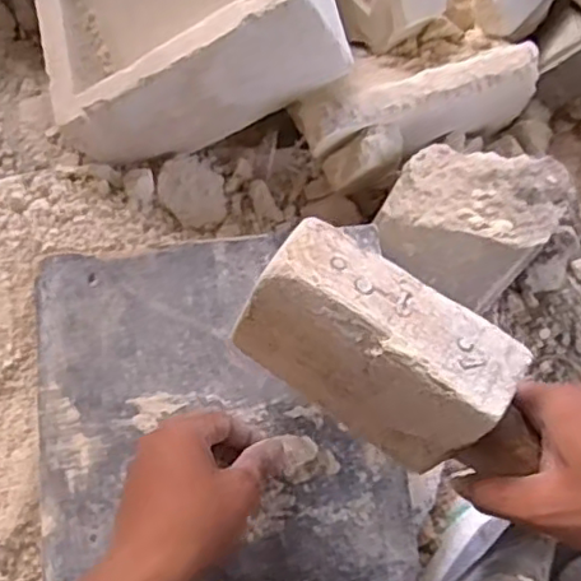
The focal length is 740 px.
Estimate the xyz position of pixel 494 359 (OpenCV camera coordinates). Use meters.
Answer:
(0.101, 0.035, 0.379)

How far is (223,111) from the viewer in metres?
0.563

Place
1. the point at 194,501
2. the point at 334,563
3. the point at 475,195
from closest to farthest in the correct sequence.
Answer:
the point at 194,501
the point at 334,563
the point at 475,195

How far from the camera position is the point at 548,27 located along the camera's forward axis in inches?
25.22

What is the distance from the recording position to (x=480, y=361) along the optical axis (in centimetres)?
37.7

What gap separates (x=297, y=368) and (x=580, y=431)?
14.9cm

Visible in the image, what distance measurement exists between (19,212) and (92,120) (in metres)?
0.091

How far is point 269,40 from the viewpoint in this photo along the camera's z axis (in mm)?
505

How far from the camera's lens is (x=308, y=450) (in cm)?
47.6

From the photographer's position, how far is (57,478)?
46.7 cm

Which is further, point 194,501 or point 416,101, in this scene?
point 416,101

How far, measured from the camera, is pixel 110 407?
1.595 feet

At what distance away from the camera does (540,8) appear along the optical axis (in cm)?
62.8

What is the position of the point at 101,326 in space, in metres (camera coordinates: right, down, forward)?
(-0.132, 0.025, 0.502)

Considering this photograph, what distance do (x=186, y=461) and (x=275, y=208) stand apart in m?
0.256

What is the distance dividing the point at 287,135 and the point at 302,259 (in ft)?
0.842

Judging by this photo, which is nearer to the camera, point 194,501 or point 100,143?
point 194,501

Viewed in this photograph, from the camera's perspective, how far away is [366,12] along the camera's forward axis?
60.7 centimetres

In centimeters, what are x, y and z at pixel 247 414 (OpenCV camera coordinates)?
(-2.9, 8.4, 49.5)

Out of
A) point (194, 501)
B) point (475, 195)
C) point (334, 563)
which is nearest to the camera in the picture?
point (194, 501)

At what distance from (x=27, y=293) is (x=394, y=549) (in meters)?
0.310

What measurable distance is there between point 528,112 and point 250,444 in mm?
374

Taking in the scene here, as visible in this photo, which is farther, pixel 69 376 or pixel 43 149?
pixel 43 149
